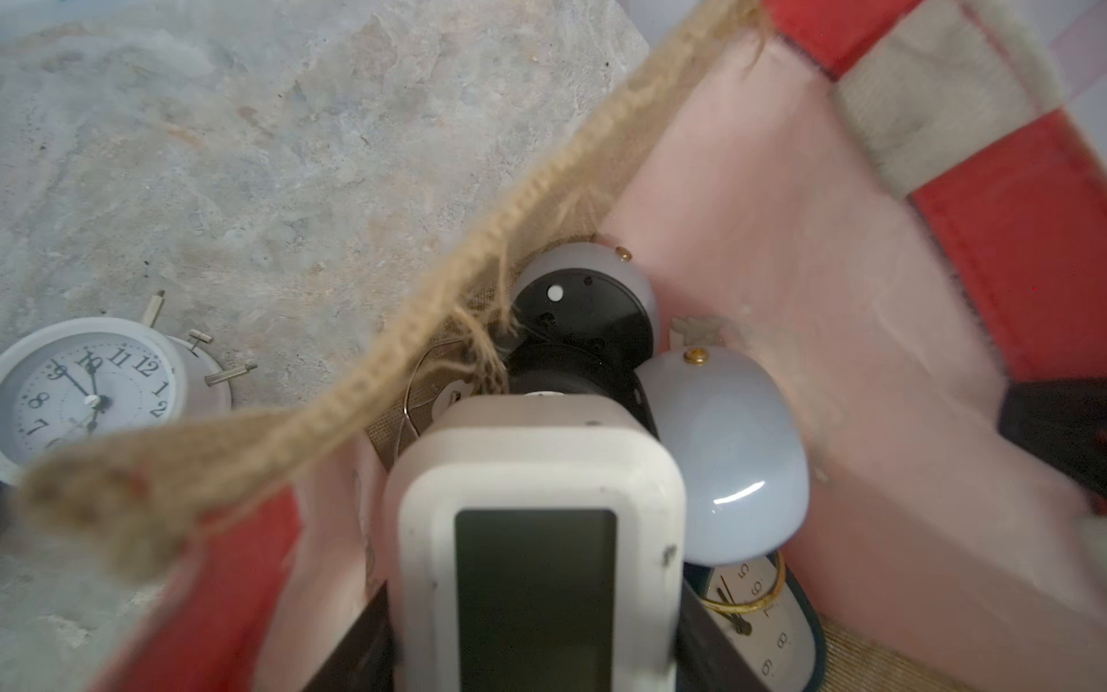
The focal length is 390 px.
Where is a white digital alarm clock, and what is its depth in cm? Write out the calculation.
Position in the image: (536, 491)
Endpoints: (384, 543), (682, 543)
Span in the image = 682 − 384 = 298 px
Real span ≈ 4.9 cm
Distance from the camera = focal length × real span ÷ span in the image = 390 × 4.9 ÷ 298 = 6.4 cm
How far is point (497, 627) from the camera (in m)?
0.065
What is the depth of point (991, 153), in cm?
9.7
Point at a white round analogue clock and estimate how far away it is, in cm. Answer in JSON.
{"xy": [94, 376], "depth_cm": 19.6}
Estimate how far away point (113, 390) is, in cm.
19.9
